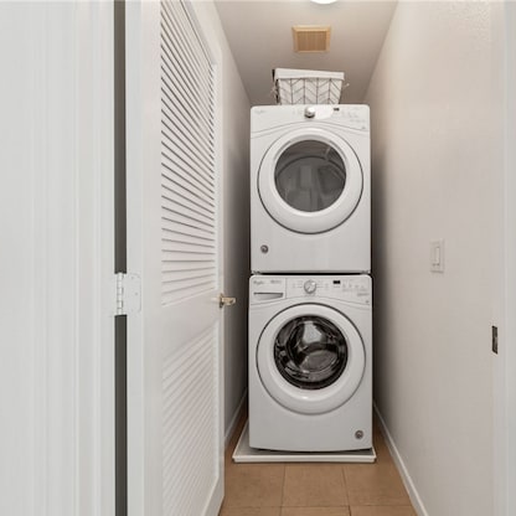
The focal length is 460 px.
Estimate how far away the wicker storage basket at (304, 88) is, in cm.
252.7
